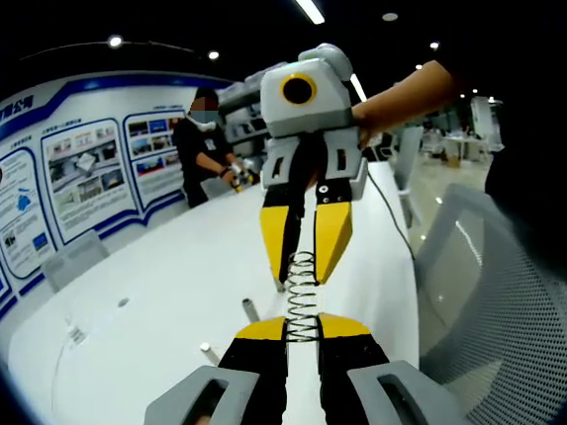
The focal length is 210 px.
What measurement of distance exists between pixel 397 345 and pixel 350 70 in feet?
0.985

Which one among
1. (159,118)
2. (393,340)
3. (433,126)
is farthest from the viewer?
(433,126)

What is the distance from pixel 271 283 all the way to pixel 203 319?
146mm

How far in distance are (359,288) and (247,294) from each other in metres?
0.199

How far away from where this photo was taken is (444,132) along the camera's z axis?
381.3 cm

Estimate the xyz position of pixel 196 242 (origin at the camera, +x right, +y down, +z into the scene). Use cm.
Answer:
(-30.2, 10.2, 67.6)

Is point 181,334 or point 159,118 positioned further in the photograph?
point 159,118

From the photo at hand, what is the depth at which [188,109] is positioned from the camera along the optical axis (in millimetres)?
2433

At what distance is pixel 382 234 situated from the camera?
45.3cm

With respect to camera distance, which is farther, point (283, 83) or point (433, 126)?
point (433, 126)

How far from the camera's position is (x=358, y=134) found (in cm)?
15.9

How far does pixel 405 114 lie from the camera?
239 millimetres

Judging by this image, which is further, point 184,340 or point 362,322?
point 184,340

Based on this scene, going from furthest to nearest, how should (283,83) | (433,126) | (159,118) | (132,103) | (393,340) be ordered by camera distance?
(433,126), (159,118), (132,103), (393,340), (283,83)

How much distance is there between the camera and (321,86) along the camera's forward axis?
13.8 cm

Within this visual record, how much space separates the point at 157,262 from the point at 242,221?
0.350 m

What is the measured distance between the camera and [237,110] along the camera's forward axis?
2958mm

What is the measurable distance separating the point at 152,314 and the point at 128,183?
2.050 meters

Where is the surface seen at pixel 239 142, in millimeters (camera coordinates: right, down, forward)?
(-617, -978, 2792)

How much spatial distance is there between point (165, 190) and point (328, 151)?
2.508 m

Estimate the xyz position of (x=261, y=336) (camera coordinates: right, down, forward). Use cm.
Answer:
(-1.0, 5.3, 7.9)

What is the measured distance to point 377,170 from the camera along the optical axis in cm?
117.6

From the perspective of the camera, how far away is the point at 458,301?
0.607ft
